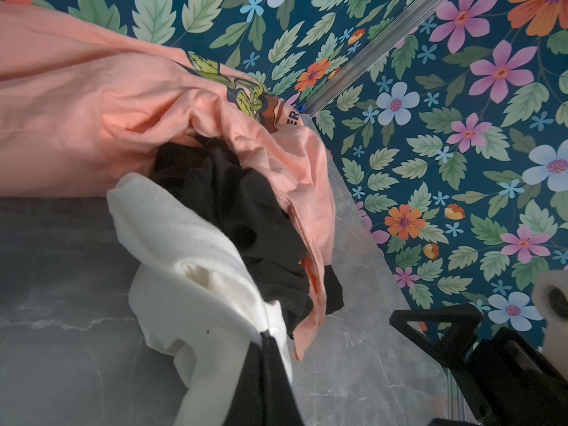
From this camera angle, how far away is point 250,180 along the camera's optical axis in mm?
192

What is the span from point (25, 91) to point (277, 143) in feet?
0.659

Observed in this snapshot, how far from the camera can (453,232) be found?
1.932 feet

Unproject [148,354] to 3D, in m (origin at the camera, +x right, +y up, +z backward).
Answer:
(-0.106, -0.104, -0.177)

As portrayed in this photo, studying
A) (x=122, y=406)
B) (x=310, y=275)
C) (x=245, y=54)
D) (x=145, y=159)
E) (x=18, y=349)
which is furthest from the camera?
(x=245, y=54)

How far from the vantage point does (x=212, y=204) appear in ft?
0.591

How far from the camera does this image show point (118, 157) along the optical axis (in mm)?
184

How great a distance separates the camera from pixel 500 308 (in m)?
0.581

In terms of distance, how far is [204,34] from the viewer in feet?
0.928

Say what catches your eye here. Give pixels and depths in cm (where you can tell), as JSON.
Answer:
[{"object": "peach-pink shirt", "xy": [48, 129], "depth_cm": 14.3}, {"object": "white cloth", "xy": [189, 258]}, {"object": "black garment", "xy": [245, 206], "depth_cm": 17.7}]

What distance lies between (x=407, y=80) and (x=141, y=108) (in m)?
0.569

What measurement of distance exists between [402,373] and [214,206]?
483 millimetres

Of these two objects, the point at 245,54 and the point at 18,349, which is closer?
the point at 18,349

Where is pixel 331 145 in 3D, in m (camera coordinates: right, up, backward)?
(0.129, 0.178, -0.679)

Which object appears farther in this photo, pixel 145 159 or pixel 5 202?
pixel 145 159

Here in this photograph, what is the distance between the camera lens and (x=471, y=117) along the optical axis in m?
0.518

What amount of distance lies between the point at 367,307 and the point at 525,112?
448mm

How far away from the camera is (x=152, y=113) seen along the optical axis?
0.651 feet
